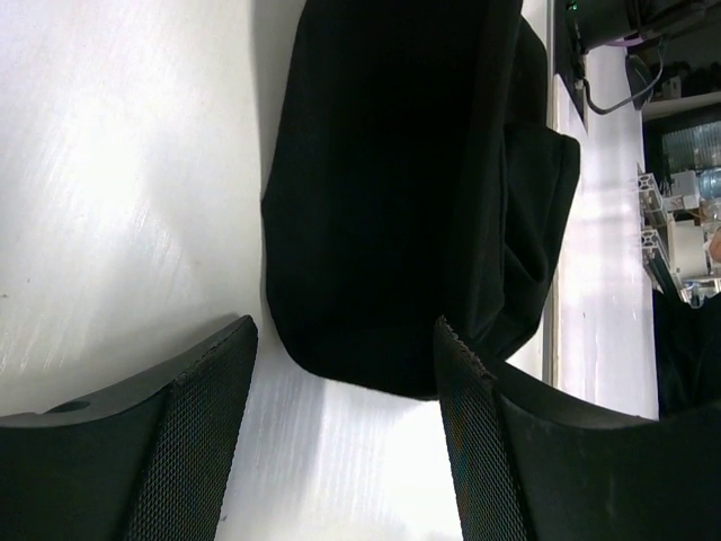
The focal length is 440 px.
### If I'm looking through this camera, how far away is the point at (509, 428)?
0.074 m

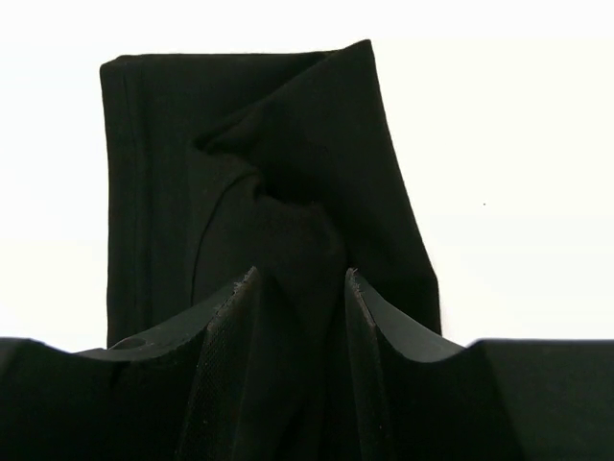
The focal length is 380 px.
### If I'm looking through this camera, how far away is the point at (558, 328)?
0.187 m

